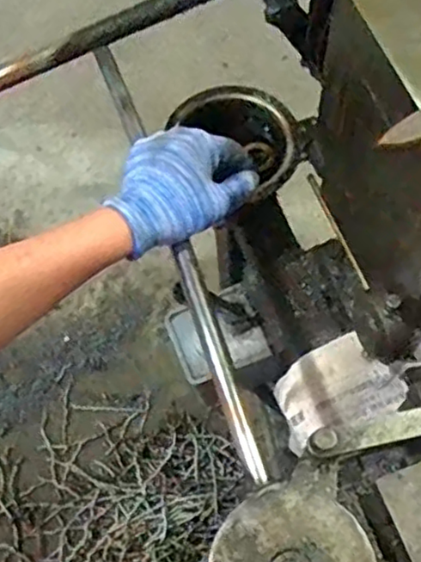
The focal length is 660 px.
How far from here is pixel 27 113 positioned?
5.171 feet

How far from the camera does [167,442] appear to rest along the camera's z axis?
1301mm

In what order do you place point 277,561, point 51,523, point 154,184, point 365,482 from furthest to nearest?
point 51,523 > point 154,184 > point 365,482 > point 277,561

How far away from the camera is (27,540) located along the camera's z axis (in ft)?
4.07

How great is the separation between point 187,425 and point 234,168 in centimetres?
88.1

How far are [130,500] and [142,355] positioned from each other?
310 mm

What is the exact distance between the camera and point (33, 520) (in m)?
1.26

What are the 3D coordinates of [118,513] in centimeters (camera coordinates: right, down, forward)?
(-18.0, 45.2, 124.1)

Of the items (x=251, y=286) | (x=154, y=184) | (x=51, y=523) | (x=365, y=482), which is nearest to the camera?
(x=365, y=482)

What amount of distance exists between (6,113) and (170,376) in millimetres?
719

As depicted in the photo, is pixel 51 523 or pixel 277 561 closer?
pixel 277 561

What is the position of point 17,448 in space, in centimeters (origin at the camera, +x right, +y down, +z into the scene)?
(-39.3, 34.3, 131.3)

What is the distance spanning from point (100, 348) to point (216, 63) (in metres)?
0.86

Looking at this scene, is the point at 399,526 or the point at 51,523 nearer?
the point at 399,526

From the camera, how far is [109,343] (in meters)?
1.43

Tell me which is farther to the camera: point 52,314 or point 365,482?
point 52,314

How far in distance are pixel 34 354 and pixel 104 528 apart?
0.41 metres

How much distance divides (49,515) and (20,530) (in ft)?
0.20

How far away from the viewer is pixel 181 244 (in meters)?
0.51

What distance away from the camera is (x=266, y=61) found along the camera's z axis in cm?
187.0

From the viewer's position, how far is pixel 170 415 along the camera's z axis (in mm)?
1333

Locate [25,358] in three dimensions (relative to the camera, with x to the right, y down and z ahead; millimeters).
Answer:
(-399, 169, 1405)

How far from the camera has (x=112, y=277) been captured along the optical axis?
1.52m
